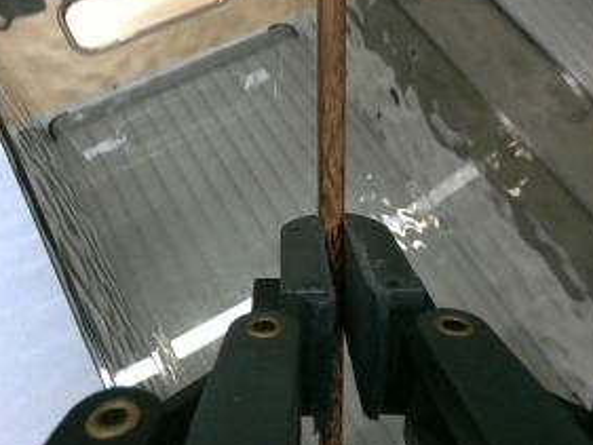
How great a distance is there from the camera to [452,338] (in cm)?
6.7

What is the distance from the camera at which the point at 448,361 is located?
2.45 inches

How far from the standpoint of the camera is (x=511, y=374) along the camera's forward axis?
0.06 metres

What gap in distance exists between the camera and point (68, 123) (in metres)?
0.24

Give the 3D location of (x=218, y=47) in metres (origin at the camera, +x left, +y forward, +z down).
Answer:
(0.045, 0.259, -0.100)

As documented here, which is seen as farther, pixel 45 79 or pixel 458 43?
pixel 45 79

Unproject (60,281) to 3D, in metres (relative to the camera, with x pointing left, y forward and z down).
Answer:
(0.068, 0.130, 0.017)

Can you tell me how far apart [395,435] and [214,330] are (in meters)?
0.09

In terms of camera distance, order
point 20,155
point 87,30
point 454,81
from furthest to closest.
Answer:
point 87,30 > point 454,81 > point 20,155

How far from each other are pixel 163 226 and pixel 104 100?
8.3cm

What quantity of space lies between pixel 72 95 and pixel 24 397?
0.15 m

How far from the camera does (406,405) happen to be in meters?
0.08

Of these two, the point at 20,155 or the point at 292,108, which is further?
the point at 292,108

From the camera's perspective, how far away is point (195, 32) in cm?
24.4

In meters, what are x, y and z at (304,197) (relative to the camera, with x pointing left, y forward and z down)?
(-0.004, 0.226, -0.013)

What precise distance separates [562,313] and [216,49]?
8.54 inches

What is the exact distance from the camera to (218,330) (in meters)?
0.20

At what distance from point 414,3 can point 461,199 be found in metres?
0.09

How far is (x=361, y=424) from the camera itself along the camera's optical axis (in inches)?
7.38

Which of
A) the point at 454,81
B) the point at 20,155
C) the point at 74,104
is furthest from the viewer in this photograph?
the point at 74,104

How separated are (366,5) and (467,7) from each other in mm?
42

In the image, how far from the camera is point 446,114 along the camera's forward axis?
185mm

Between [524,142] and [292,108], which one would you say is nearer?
[524,142]
